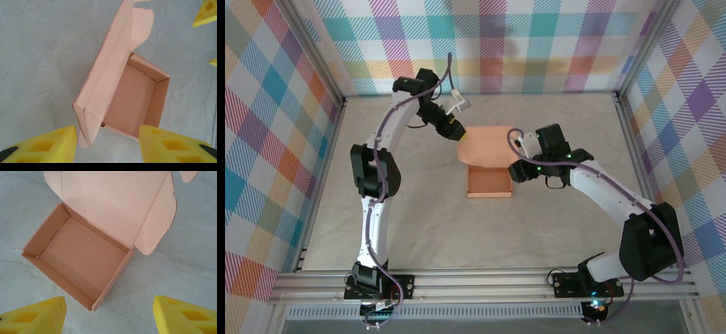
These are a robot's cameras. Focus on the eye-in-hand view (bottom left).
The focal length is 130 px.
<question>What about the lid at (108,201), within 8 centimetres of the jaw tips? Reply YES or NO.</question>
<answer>NO</answer>
